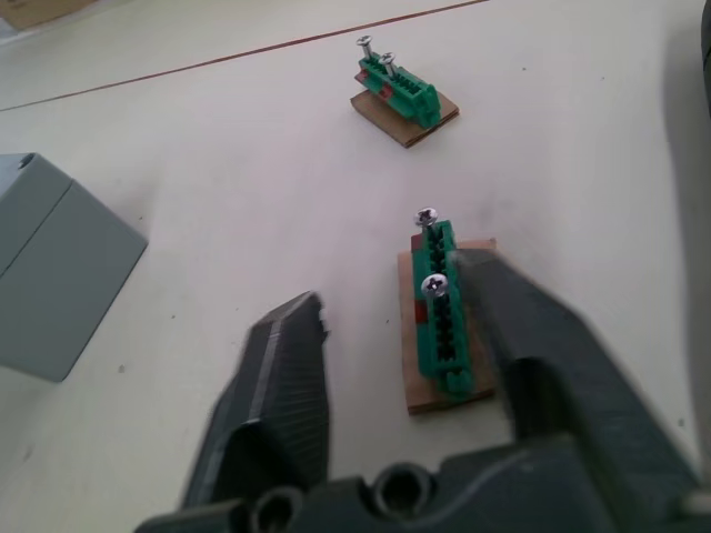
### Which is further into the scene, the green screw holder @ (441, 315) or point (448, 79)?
I think point (448, 79).

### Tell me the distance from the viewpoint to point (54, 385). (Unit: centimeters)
I'd estimate 14 centimeters.

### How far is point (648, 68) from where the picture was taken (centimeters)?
16 centimeters from the camera.

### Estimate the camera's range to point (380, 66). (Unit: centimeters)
It's 17 centimeters away.

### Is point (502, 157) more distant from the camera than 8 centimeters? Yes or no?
Yes.

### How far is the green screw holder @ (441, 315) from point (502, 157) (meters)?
The distance is about 0.07 meters.

